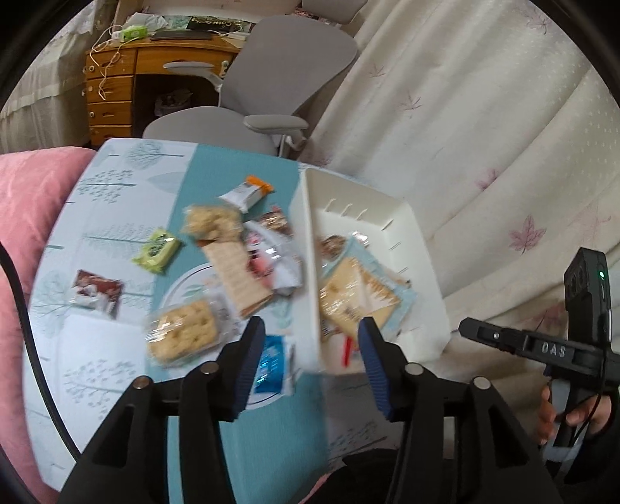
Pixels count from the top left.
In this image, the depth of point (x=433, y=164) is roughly 41 cm.
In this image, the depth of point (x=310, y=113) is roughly 71 cm.
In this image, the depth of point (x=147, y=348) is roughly 23 cm.
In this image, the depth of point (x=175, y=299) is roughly 27 cm.
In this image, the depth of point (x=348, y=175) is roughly 62 cm.
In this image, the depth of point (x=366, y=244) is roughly 46 cm.
